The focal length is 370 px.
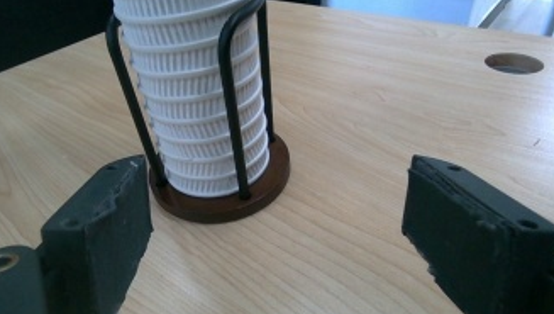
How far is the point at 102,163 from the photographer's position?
1.001 ft

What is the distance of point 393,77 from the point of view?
0.39 meters

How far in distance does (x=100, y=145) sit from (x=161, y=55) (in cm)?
18.1

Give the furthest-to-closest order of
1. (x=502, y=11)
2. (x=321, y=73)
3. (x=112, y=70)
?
(x=502, y=11)
(x=112, y=70)
(x=321, y=73)

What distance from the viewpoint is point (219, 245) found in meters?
0.23

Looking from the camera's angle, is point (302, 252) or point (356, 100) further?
point (356, 100)

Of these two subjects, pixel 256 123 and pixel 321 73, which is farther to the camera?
pixel 321 73

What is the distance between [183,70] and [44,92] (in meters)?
0.34

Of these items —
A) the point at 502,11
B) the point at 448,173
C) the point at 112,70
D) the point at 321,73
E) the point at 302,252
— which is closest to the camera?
the point at 448,173

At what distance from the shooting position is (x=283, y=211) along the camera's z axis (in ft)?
0.82

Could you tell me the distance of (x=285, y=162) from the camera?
27.2 centimetres

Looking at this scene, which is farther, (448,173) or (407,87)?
(407,87)

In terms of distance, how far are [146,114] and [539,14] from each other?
7.399 ft

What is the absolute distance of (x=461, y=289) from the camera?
78 millimetres

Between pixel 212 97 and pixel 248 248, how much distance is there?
0.10m

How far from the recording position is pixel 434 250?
3.39 inches

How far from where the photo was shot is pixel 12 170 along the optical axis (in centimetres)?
30.7

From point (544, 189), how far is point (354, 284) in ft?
0.48

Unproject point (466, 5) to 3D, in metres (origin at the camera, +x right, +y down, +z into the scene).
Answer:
(0.784, -0.628, 1.594)

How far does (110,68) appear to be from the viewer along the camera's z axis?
0.46 metres

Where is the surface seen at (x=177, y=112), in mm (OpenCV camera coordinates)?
(-57, -25, 206)

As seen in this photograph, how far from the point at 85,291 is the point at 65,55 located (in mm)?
561

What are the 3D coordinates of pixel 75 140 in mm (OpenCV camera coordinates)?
(-194, -16, 339)
